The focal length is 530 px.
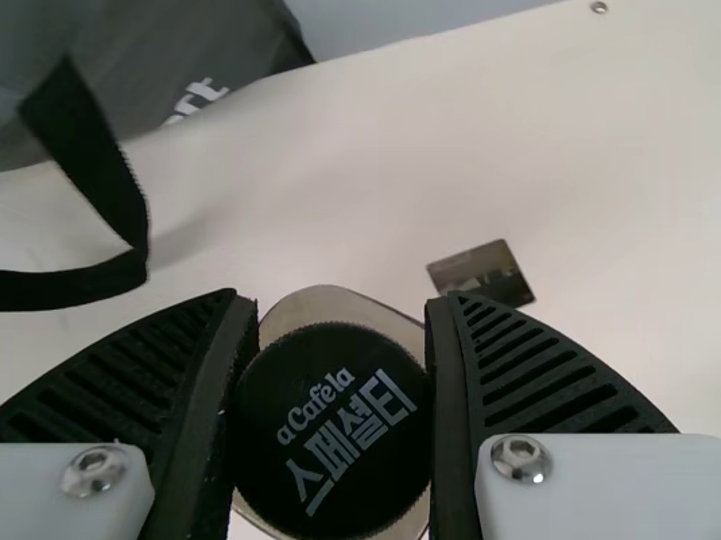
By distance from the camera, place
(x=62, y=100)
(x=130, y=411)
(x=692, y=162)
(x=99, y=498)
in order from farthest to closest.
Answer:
(x=692, y=162)
(x=62, y=100)
(x=130, y=411)
(x=99, y=498)

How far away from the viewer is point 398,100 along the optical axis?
1.386 feet

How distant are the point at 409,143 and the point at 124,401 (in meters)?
0.35

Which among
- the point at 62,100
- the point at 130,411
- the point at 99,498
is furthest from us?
the point at 62,100

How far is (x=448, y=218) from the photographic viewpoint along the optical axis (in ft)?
1.25

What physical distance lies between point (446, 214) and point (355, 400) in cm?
30.0

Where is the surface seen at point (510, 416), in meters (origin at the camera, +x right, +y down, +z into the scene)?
(0.024, 0.023, 0.083)

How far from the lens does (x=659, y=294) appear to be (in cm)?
35.8

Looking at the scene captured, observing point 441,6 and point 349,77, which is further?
point 441,6

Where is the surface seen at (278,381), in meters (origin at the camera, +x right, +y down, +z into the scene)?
(-0.015, 0.020, 0.097)

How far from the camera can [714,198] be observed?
38.7 centimetres

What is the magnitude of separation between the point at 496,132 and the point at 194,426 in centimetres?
37.8

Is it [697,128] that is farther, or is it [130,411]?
[697,128]

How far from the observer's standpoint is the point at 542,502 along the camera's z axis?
0.06 meters

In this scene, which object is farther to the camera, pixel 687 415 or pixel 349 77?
pixel 349 77

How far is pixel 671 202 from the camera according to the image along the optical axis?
386 mm

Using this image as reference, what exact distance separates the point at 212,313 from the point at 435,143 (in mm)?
325

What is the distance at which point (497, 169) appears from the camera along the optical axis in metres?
0.40

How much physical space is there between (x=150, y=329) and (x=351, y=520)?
2.08 inches

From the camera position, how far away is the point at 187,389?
9.0 cm

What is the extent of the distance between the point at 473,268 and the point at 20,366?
11.87 inches

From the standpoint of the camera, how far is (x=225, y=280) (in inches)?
14.22

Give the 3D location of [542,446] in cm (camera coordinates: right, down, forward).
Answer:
(2.4, 2.4, 7.0)
